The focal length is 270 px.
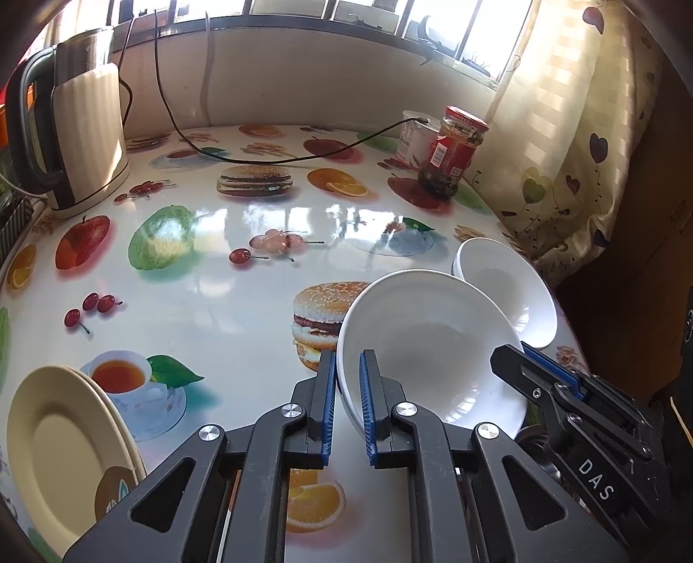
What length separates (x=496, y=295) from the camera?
21.3cm

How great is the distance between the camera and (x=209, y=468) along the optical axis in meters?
0.050

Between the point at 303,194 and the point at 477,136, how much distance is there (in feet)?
0.805

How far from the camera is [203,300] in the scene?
0.184 metres

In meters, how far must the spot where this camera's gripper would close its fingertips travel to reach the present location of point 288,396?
0.057

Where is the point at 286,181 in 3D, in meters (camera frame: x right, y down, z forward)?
(-0.071, -0.133, 0.301)

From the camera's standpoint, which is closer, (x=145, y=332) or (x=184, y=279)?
(x=145, y=332)

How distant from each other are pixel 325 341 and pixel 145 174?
1.086 ft

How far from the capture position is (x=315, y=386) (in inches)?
3.60

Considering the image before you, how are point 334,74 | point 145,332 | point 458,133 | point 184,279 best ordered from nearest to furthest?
1. point 145,332
2. point 184,279
3. point 458,133
4. point 334,74

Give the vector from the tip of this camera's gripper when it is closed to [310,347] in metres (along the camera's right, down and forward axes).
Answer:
(-0.024, 0.006, 0.053)

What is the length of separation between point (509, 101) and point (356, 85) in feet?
0.991

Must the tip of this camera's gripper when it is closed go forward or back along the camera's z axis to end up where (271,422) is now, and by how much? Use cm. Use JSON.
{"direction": "back", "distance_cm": 5.9}

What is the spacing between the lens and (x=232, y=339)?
173 mm

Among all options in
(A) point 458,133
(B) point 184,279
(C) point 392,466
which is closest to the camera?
(C) point 392,466

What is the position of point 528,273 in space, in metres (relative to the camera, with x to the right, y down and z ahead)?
(0.175, -0.015, 0.209)

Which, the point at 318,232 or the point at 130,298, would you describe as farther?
the point at 318,232

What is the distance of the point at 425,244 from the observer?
0.931 ft

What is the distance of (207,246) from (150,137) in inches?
14.11

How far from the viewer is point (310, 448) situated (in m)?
0.067

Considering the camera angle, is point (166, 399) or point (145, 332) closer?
point (166, 399)

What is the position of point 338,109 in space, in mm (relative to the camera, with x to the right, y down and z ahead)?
(-11, -346, 427)

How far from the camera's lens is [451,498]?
0.137 ft

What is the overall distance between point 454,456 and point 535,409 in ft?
0.669

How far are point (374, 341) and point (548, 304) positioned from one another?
0.176 m

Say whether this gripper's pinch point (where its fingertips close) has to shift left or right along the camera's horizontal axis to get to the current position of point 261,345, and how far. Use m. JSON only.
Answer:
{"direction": "left", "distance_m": 0.057}

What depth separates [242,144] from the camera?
1.143 feet
